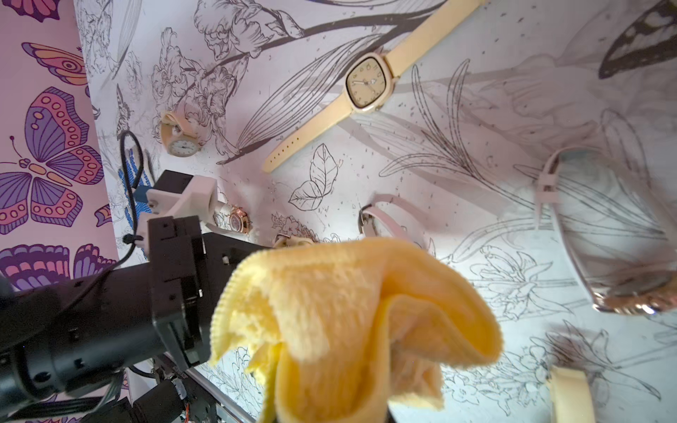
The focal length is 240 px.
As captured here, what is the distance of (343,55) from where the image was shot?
0.600 ft

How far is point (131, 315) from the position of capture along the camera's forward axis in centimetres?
13.0

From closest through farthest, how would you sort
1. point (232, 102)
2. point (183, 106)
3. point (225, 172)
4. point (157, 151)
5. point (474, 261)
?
point (474, 261), point (232, 102), point (225, 172), point (183, 106), point (157, 151)

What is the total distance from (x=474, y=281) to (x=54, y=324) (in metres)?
0.240

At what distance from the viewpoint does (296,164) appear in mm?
224

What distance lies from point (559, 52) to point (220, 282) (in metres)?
0.231

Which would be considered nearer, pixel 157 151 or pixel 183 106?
pixel 183 106

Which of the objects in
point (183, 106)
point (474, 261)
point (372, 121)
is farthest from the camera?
point (183, 106)

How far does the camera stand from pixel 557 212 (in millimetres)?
130

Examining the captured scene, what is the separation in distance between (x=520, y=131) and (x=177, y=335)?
22.2cm

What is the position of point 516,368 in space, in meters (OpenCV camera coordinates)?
(0.120, 0.098, 0.155)

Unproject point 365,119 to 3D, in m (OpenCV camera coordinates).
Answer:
(0.025, -0.063, 0.182)

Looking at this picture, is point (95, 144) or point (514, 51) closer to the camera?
point (514, 51)

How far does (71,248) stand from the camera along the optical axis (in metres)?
0.522

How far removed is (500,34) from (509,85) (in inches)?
1.05

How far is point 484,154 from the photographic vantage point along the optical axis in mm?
146

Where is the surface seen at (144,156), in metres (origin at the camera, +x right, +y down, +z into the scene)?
(-0.297, -0.075, 0.376)

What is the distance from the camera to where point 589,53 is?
11.7 cm

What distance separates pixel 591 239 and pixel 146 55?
496 millimetres

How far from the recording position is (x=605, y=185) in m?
0.121

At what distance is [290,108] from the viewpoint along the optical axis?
21.7 cm

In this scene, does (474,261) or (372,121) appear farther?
(372,121)

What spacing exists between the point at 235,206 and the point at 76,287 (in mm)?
158
